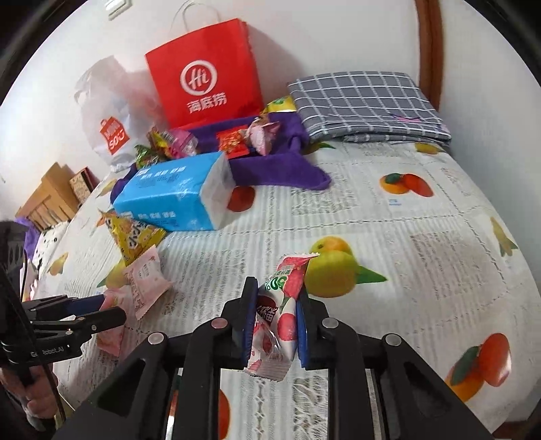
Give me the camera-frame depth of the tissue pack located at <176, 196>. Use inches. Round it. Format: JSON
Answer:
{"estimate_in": 8}
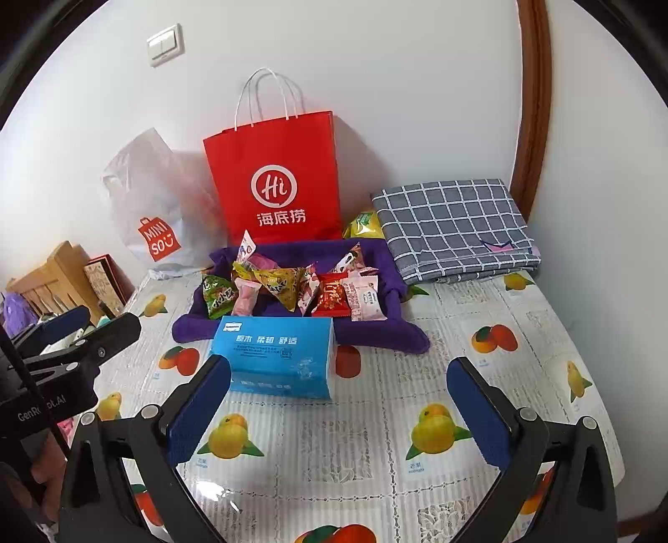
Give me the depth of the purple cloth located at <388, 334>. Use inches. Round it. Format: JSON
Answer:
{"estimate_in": 13}
